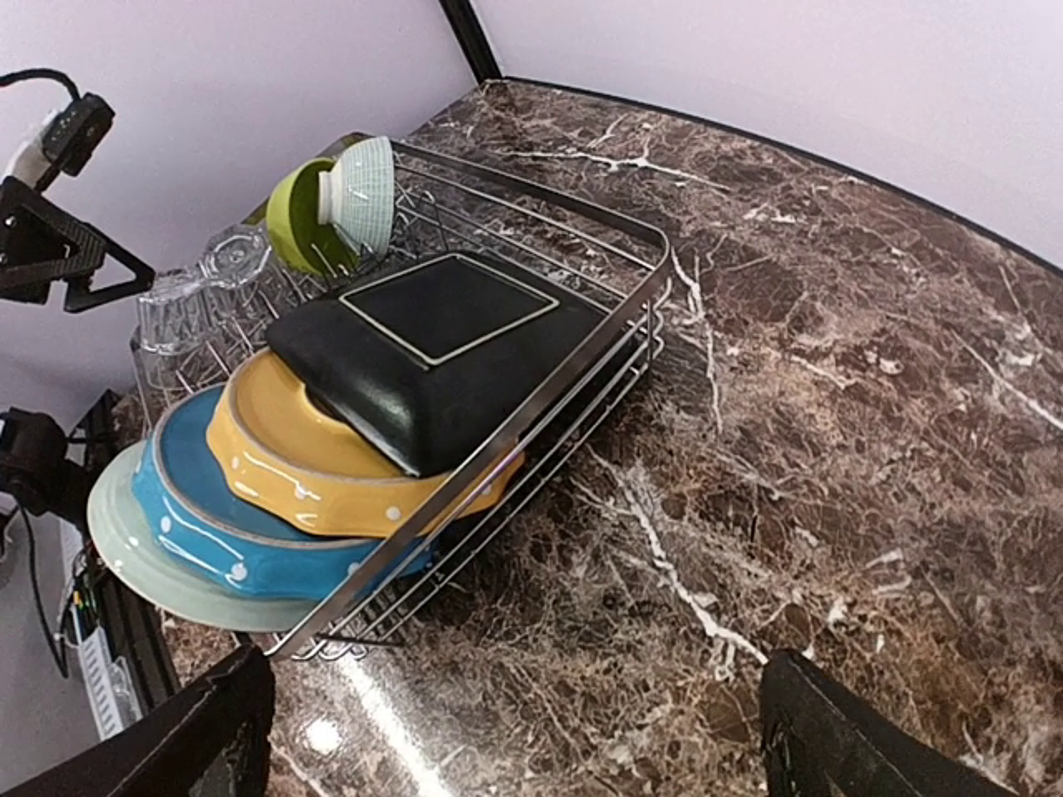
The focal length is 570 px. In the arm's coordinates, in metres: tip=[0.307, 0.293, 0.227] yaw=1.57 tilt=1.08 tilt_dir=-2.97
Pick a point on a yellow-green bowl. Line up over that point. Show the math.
Yellow-green bowl: at (301, 239)
Where the gripper would land: (644, 721)
Error right in the image ~ -0.232 m
Error up in the image ~ 0.359 m
Image right, in the arm's axes = (cos(yaw), sin(yaw)) = (cos(1.57), sin(1.57)) = (0.001, 1.000)
Image up, in the arm's axes = (-sin(yaw), cos(yaw)) = (-1.000, 0.001)
Move = error right * image right + error up * image up = -0.232 * (0.001, 1.000) + 0.359 * (-1.000, 0.001) = (-0.359, -0.232) m
Goal = tip + move = (0.307, 0.293) + (-0.359, -0.232) = (-0.052, 0.061) m
Length of the move = sqrt((-0.359)**2 + (-0.232)**2) = 0.427 m
Lined up before moving (within 0.02 m)? 0.427 >= 0.02, so no
